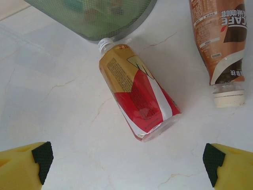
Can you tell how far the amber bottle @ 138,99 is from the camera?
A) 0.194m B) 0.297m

A

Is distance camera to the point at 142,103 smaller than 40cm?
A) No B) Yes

B

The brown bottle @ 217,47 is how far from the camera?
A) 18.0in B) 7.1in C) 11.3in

B

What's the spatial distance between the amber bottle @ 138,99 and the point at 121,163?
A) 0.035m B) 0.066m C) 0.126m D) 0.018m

C

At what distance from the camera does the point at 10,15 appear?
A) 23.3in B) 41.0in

A

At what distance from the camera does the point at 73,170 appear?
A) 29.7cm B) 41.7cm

A

